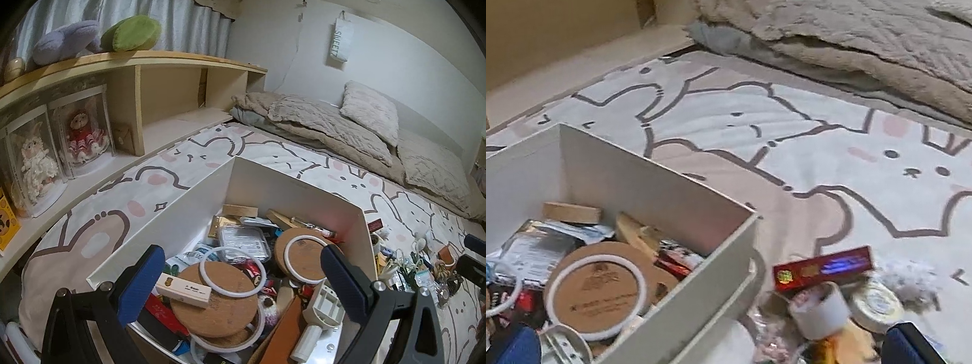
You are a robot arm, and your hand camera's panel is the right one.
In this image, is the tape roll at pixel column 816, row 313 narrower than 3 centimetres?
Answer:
no
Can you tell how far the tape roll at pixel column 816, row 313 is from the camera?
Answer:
Around 30.0 centimetres.
